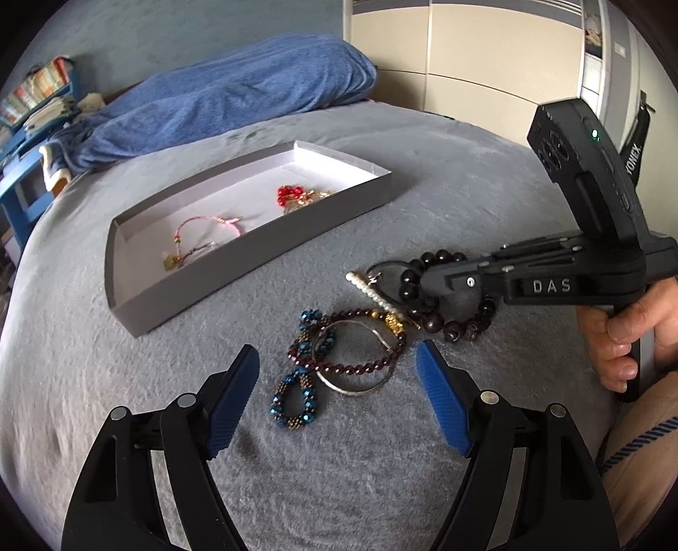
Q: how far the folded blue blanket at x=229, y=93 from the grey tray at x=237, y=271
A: 35.0 inches.
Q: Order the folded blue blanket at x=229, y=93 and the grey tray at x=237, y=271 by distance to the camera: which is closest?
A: The grey tray.
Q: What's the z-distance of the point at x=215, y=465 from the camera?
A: 4.0 inches.
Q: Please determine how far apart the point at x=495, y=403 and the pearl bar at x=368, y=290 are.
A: 5.1 inches.
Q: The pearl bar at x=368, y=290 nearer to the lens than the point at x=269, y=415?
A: No.
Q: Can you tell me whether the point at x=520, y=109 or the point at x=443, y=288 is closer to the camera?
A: The point at x=443, y=288.
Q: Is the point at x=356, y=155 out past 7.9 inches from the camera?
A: Yes.
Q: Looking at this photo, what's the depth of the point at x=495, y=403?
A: 2.4 inches.
